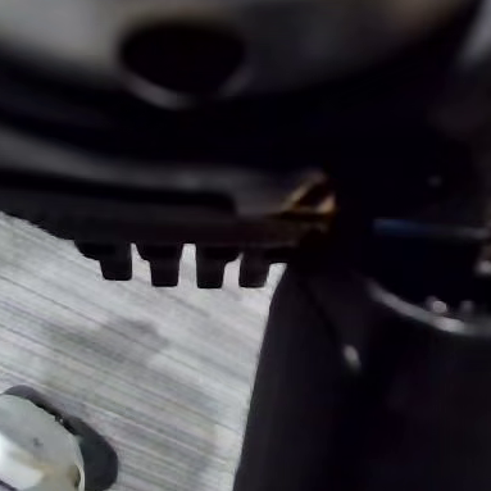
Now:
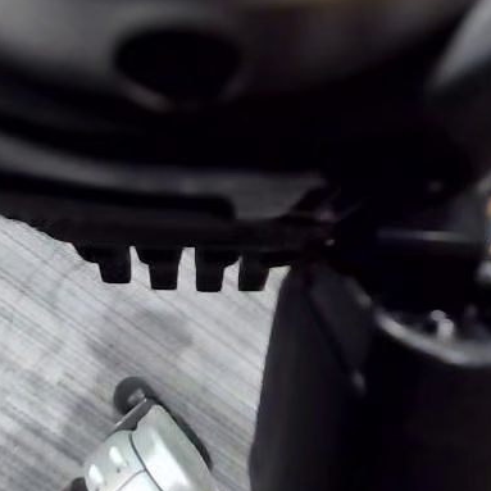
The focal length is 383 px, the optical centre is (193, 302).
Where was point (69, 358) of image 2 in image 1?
out of view
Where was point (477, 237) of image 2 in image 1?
on the gripper
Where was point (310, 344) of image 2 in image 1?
on the gripper
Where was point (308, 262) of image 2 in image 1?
on the gripper
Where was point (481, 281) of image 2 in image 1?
on the gripper
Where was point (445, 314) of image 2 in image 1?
on the gripper
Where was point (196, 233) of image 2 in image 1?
on the gripper
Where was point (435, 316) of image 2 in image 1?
on the gripper
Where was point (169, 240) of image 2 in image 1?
on the gripper
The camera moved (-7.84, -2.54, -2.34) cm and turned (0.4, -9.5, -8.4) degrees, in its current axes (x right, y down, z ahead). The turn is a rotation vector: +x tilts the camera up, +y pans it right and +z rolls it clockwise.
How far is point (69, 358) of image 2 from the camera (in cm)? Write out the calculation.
Match in image 1: out of view, so can't triangulate
Depth by eye: about 59.6 cm
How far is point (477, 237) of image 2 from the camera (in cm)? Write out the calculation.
Match in image 1: it moves with the camera, so can't triangulate
Depth by eye: about 6.0 cm
